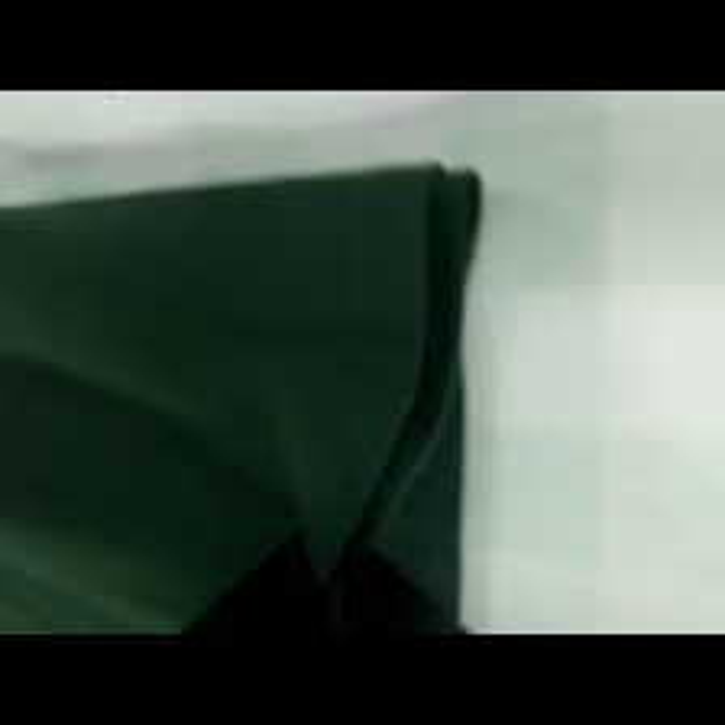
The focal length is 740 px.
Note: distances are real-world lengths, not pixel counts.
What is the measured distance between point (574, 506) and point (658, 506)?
0.071 feet

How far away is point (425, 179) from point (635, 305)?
0.06m

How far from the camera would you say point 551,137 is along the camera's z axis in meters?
0.18

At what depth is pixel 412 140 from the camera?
0.20 metres

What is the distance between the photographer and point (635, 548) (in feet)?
0.67

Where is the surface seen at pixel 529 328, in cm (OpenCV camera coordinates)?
(5.7, -2.0, 19.9)

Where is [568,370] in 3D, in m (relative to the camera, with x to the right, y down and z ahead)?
(0.067, -0.009, 0.197)

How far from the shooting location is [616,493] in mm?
202

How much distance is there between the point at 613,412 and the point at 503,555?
0.06m

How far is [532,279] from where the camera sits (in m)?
0.19

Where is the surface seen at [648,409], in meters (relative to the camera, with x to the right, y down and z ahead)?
(0.086, 0.002, 0.191)

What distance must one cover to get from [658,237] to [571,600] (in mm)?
108

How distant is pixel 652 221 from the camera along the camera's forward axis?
176 millimetres

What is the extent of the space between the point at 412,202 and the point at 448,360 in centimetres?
4.5

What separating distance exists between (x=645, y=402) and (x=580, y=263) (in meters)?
0.04

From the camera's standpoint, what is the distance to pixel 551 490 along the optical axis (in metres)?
0.21

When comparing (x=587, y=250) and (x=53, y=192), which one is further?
(x=53, y=192)

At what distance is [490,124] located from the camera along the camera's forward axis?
0.18 metres

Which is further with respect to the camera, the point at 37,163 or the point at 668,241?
the point at 37,163

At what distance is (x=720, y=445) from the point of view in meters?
0.18
